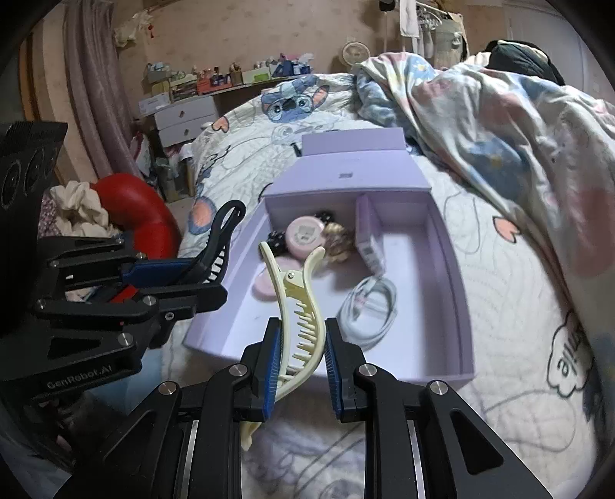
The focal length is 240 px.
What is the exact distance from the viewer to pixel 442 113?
1.226ft

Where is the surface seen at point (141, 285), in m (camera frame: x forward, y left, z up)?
(0.121, 0.099, -0.014)

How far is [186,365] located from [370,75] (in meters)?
0.882

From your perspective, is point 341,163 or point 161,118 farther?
point 161,118

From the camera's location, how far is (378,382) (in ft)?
0.231

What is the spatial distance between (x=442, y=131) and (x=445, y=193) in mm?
173

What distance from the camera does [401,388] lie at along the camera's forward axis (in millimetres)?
67

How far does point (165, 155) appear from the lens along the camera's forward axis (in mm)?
1283

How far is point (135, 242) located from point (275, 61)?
146.9 cm

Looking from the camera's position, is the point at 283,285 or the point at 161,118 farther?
the point at 161,118

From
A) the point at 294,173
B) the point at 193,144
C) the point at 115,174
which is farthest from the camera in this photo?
the point at 115,174

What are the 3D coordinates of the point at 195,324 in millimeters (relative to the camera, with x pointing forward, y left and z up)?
(188, 94, -54)

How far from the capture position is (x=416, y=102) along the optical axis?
1.489 feet

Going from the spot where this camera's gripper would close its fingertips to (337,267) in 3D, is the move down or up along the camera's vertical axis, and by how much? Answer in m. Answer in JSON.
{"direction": "up", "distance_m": 0.030}

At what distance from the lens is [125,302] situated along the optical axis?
8.7 cm

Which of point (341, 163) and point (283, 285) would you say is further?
point (341, 163)

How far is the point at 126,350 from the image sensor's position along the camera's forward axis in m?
0.069

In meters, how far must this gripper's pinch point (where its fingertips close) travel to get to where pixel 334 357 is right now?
0.043

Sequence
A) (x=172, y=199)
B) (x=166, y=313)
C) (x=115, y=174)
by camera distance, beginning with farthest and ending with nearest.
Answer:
(x=172, y=199)
(x=115, y=174)
(x=166, y=313)

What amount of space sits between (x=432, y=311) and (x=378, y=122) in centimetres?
57.8

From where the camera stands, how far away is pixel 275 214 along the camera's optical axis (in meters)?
0.326

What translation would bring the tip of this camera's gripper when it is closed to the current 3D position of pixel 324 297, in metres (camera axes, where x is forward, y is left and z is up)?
(0.114, -0.020, 0.000)

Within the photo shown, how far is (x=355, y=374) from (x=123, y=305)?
0.104 meters

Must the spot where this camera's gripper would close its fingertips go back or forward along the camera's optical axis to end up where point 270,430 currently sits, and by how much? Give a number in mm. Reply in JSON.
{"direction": "forward", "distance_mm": 34}

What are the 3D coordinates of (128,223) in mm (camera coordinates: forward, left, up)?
(679, 630, 140)

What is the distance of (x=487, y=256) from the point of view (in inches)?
9.01

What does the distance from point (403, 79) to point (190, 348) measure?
2.662 feet
